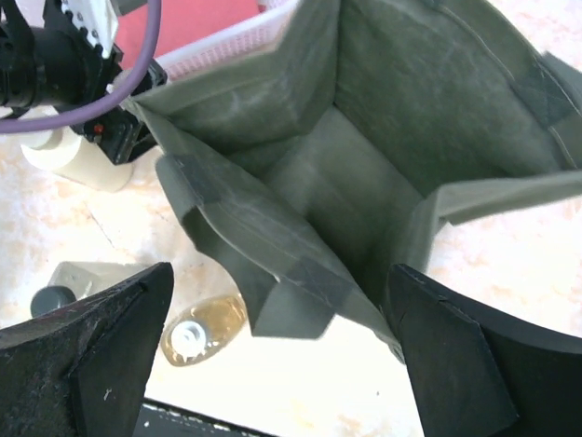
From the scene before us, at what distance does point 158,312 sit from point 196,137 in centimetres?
20.5

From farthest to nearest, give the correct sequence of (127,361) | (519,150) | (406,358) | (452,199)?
(519,150)
(452,199)
(406,358)
(127,361)

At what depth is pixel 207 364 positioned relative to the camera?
48.0 centimetres

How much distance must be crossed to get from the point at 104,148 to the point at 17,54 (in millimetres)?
98

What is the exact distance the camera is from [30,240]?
1.684 feet

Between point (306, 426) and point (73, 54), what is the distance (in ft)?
1.550

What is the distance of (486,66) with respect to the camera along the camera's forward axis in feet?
0.840

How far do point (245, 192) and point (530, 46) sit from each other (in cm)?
21.5

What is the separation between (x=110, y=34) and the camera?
10.38 inches

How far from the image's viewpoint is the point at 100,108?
0.242 meters

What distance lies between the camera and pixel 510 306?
475 mm

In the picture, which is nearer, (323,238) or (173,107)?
(173,107)

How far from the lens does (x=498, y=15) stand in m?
0.224

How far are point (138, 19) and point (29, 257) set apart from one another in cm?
37.3

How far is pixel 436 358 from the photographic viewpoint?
0.104m

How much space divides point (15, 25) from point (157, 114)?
10.1 cm

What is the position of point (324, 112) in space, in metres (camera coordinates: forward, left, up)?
(0.469, -0.043, 0.136)

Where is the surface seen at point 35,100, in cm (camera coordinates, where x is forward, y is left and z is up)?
(25.9, 18.4, 8.5)

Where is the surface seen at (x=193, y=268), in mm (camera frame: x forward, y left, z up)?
(499, 134, -69)

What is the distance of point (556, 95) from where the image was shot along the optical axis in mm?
220

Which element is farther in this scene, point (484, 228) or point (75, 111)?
point (484, 228)

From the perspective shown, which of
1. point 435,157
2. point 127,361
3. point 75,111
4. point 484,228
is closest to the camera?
point 127,361

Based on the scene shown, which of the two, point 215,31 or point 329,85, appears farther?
point 215,31
